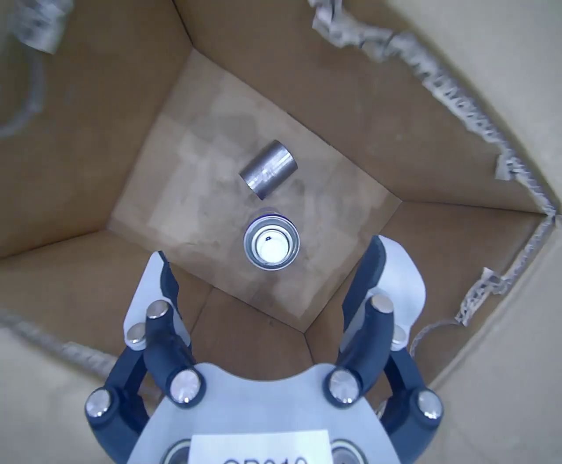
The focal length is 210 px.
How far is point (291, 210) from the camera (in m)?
0.261
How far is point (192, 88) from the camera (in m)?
0.224
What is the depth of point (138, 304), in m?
0.089
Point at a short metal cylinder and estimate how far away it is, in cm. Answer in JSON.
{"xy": [274, 164], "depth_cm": 22.0}
